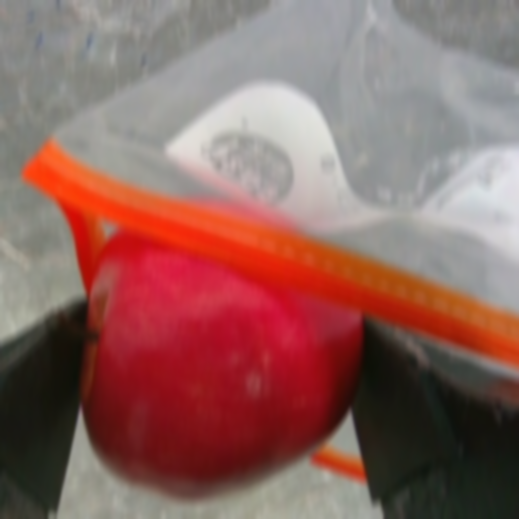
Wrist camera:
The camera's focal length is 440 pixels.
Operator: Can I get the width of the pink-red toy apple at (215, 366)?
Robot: about 6.0 cm
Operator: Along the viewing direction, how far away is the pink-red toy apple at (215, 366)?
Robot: about 9.7 cm
